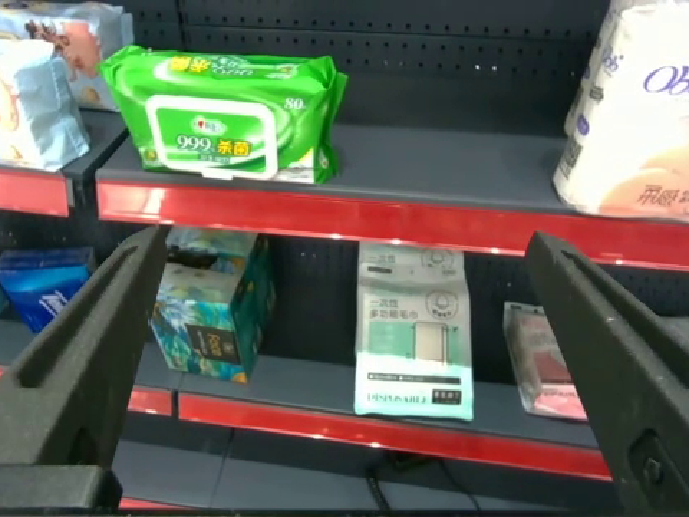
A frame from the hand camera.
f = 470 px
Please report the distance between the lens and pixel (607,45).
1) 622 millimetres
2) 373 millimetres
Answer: 2) 373 millimetres
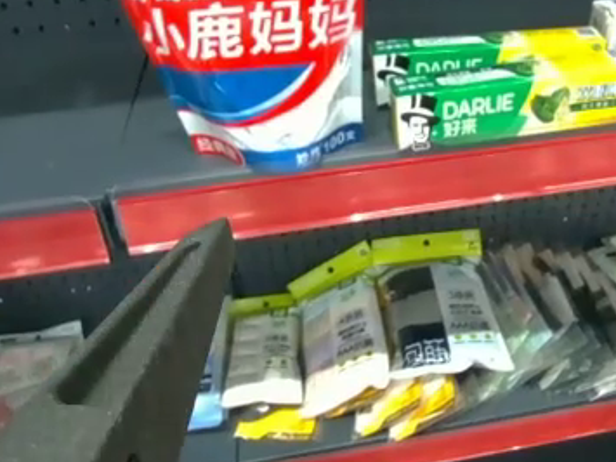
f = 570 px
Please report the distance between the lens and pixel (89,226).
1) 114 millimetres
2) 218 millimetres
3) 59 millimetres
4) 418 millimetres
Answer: 4) 418 millimetres
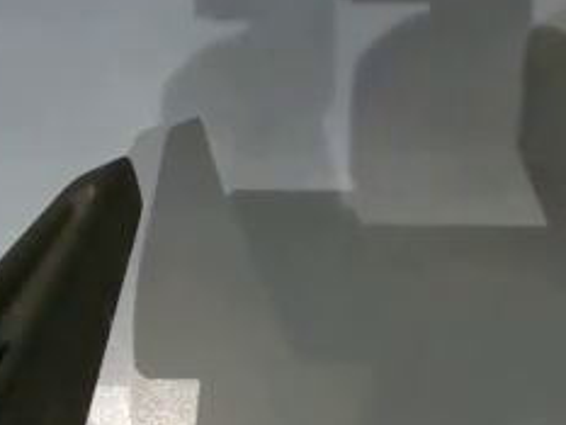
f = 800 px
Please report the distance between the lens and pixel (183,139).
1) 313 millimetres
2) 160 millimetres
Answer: 2) 160 millimetres
